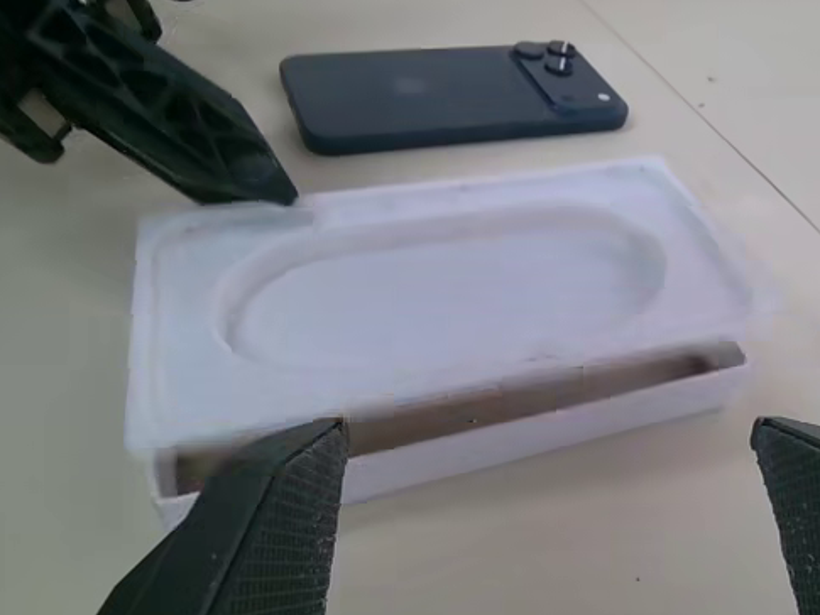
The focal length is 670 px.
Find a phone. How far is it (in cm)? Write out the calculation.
Position in the image: (410, 98)
Edge pixels: (292, 107), (607, 86)
Size in the image = √((607 − 292)² + (107 − 86)²) = 316 px
Physical size ≈ 16.0 cm
Distance from the camera = focal length × physical size ÷ size in the image = 670 × 16.0 ÷ 316 = 33.9 cm
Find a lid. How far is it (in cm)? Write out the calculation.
Position in the image: (338, 303)
Edge pixels: (132, 339), (706, 227)
Size in the image = √((706 − 132)² + (339 − 227)²) = 585 px
Physical size ≈ 17.6 cm
Distance from the camera = focal length × physical size ÷ size in the image = 670 × 17.6 ÷ 585 = 20.2 cm
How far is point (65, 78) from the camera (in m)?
0.17
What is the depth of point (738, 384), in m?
0.22
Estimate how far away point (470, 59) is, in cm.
35.0
